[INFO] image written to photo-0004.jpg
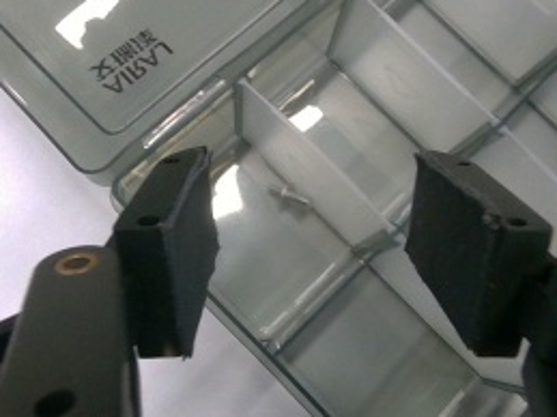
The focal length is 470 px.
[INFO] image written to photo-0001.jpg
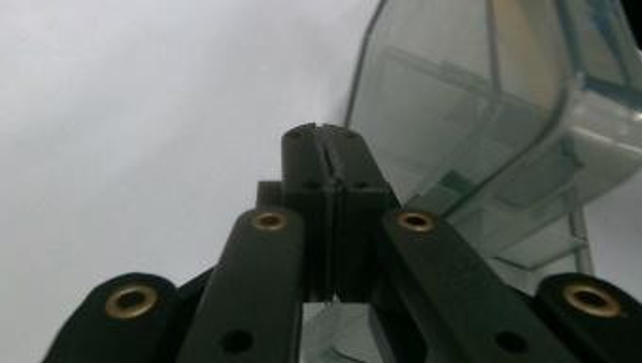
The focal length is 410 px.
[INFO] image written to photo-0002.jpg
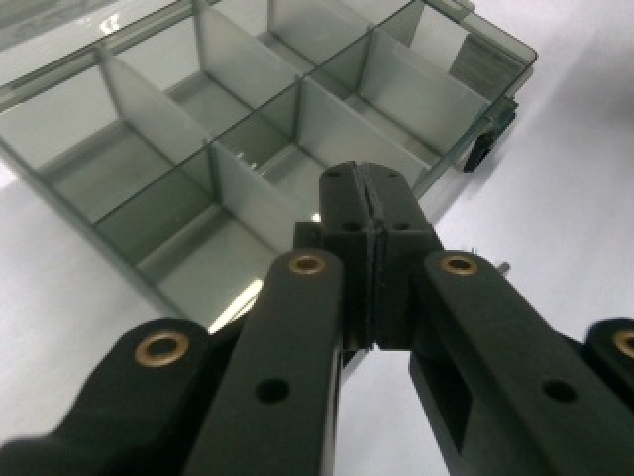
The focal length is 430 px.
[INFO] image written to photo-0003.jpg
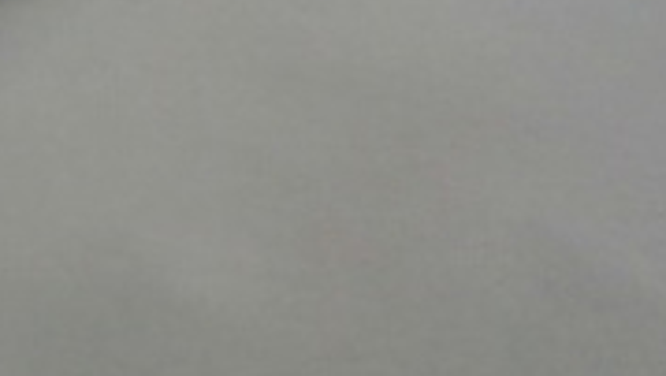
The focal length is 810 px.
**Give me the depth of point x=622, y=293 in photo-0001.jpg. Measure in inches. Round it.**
3

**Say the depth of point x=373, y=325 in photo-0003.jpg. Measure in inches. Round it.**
7

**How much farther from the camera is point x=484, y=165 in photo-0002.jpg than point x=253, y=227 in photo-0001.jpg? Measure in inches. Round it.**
5

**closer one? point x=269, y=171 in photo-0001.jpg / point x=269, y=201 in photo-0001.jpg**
point x=269, y=201 in photo-0001.jpg

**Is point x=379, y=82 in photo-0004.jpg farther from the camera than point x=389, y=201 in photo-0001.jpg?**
yes

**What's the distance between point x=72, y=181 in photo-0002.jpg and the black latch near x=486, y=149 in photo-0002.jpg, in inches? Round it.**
7

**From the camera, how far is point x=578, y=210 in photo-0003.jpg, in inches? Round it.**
8

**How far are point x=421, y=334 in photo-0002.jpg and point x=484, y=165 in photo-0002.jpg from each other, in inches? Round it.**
6

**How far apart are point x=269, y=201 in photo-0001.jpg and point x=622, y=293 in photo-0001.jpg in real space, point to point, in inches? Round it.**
3

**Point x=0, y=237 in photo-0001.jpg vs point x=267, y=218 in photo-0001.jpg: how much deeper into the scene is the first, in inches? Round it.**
4

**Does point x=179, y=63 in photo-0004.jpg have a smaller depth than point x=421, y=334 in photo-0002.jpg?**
no

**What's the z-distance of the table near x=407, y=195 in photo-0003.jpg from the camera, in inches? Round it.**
8

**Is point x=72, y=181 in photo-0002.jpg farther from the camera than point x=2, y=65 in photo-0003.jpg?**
no

